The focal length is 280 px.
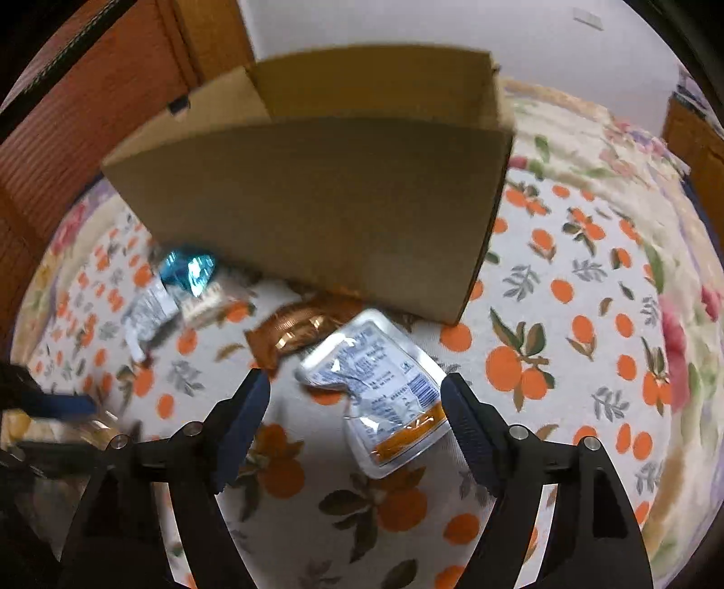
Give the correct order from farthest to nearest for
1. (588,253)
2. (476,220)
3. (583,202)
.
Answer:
(583,202), (588,253), (476,220)

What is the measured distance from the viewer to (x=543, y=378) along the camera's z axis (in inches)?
5.36

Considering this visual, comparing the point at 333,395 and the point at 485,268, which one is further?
the point at 485,268

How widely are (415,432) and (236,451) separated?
9.0 centimetres

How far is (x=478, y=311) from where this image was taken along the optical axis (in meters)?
0.167

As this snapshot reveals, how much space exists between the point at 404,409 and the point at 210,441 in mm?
99

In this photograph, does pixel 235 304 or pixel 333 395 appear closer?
pixel 333 395

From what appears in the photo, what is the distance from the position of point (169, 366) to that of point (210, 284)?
0.076 meters

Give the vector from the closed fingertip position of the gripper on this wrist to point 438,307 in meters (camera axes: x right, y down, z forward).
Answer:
(0.046, -0.032, 0.023)

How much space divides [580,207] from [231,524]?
0.391 meters

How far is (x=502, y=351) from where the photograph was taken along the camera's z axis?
0.151 meters

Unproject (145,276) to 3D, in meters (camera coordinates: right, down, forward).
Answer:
(-0.223, -0.026, 0.236)

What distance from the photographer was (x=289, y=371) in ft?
0.537

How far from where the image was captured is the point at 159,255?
249 mm

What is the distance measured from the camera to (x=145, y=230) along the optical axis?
11.28 inches

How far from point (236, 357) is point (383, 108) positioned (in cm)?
29.7

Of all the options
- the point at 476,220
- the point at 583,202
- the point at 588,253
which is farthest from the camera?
the point at 583,202

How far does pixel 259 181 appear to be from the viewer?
4.46 inches

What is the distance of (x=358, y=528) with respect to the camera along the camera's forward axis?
0.361 feet

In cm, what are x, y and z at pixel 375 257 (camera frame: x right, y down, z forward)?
(1.0, -2.1, 13.4)

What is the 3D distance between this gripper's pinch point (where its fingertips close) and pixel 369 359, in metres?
0.023

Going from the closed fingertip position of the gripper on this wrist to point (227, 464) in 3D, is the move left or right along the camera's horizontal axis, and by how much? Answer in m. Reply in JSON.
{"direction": "left", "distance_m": 0.040}

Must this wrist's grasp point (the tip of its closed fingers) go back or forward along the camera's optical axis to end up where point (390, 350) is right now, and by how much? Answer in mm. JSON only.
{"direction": "forward", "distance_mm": 25}

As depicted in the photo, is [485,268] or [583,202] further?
[583,202]

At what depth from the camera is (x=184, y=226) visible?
18.6cm

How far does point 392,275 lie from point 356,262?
0.020 m

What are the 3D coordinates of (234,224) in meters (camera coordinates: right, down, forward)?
(-0.073, -0.046, 0.154)
